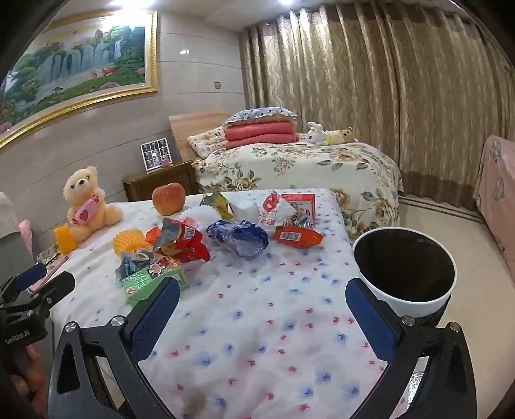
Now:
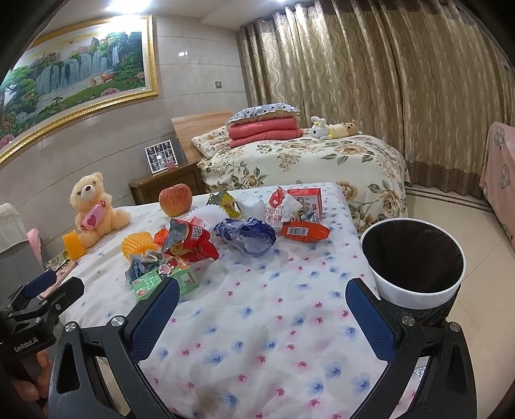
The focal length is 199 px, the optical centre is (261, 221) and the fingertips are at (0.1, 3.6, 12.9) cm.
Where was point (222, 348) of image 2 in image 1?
[212, 351]
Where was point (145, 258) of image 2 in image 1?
[137, 256]
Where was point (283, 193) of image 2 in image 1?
[277, 198]
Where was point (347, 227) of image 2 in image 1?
[339, 234]
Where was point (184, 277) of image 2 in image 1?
[175, 277]
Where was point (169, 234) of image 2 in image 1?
[161, 233]
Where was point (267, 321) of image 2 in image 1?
[257, 325]
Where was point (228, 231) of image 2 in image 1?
[221, 233]
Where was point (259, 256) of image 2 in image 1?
[250, 259]
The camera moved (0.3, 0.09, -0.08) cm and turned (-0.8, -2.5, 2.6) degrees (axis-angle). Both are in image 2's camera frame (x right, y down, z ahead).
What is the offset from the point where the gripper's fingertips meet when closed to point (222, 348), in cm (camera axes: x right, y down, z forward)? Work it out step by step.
Match in image 1: (212, 351)
Lens distortion: too large to triangulate
Estimated depth ~ 15.6 cm
Right of the camera ~ -3.6 cm
Down from the camera ~ 12.0 cm
From the fingertips = (right, down, depth) - fingertips = (-3.6, 12.0, 15.6) - (0.1, 3.6, 12.9) = (-3.7, 8.4, 2.7) cm
Between the fingers? no
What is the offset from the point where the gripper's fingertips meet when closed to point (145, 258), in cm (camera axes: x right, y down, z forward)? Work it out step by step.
Match in image 1: (137, 256)
Lens distortion: too large to triangulate
Estimated depth ~ 24.2 cm
Right of the camera ~ -16.3 cm
Down from the camera ~ 5.2 cm
From the fingertips = (right, down, depth) - fingertips = (-16.3, 5.2, 24.2) - (0.1, 3.6, 12.9) = (-16.4, 1.6, 11.3) cm
Between the fingers? no
